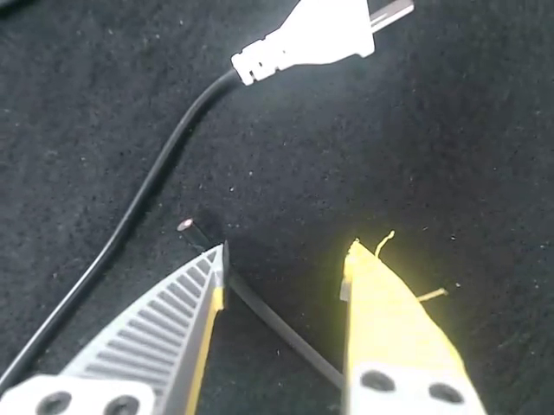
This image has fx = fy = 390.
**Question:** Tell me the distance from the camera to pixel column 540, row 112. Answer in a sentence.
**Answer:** Pixel column 540, row 112 sits about 13.2 cm away.

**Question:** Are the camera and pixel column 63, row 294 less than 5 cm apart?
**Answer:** no

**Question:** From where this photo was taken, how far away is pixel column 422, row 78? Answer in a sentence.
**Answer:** Its depth is about 12.5 cm.

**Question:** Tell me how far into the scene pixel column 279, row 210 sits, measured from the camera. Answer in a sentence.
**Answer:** The depth is 12.3 cm.

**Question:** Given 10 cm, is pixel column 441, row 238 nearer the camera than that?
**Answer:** no

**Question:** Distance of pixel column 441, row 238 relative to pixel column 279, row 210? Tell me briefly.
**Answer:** Straight line: 5.7 cm.

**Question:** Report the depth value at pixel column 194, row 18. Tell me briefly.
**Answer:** Looks like 11.2 cm.

